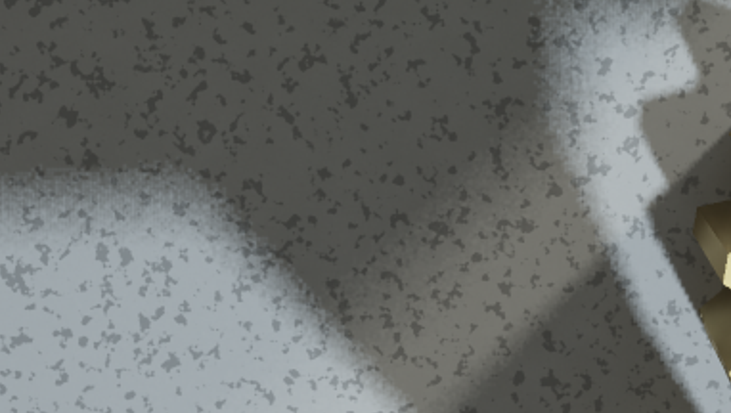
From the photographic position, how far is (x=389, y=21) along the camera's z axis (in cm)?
14.9

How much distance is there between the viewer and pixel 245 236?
0.505ft

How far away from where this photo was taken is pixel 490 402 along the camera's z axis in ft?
0.508

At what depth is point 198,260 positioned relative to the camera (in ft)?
0.508

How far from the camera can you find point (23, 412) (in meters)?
0.160
